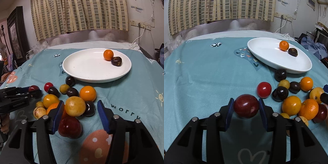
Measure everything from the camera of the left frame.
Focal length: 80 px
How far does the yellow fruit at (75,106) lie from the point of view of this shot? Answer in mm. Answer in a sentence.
The camera sees the yellow fruit at (75,106) at a depth of 122 millimetres.
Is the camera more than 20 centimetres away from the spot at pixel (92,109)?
No.
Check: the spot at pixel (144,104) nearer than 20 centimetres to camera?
Yes.
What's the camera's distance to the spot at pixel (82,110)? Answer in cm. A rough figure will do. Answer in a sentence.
From the viewpoint of this photo, the spot at pixel (82,110) is 12 centimetres away.
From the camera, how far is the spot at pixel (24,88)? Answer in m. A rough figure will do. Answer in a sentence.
In camera coordinates, the spot at pixel (24,88) has a depth of 0.19 metres.
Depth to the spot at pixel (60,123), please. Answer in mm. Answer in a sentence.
The distance from the camera to the spot at pixel (60,123) is 108 millimetres.
